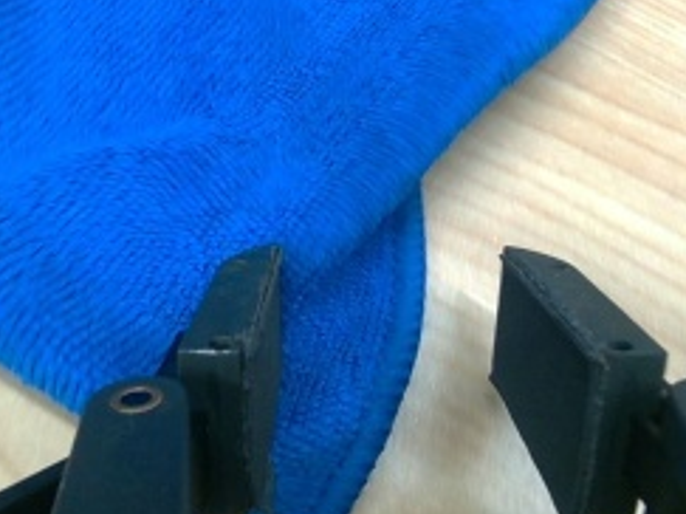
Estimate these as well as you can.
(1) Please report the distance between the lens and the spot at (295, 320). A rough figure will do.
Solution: 10 cm.
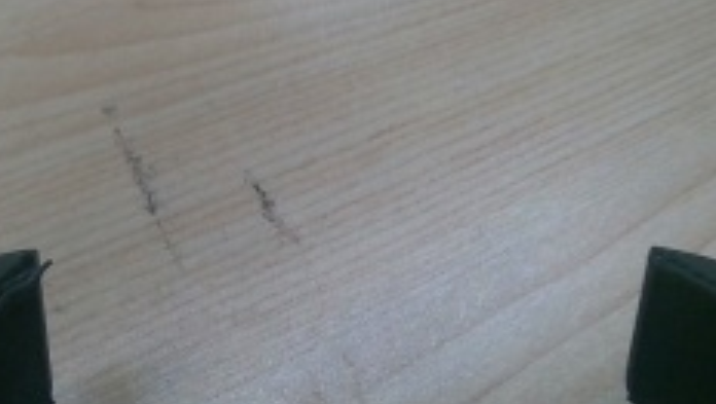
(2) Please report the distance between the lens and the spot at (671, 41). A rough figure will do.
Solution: 17 cm.
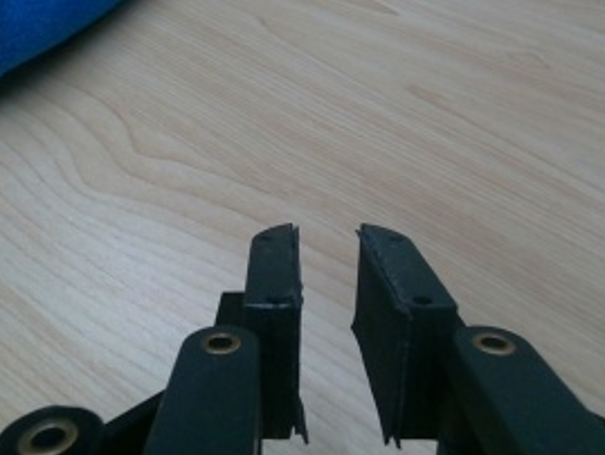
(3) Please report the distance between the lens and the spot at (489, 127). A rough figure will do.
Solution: 22 cm.
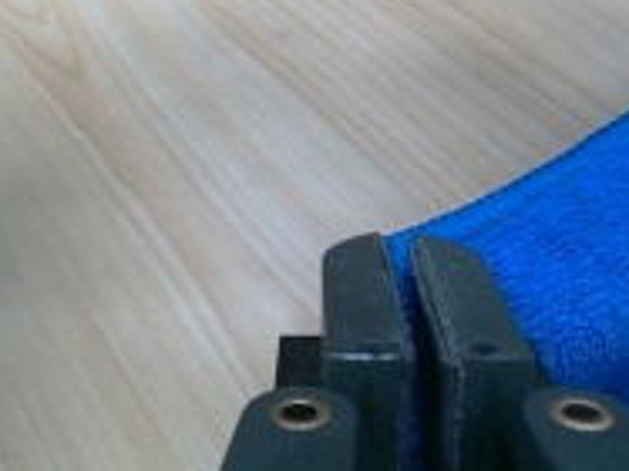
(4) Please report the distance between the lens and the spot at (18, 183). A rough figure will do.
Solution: 24 cm.
